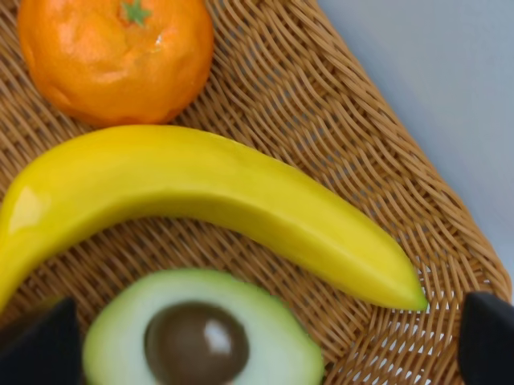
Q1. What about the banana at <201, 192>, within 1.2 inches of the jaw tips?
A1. nope

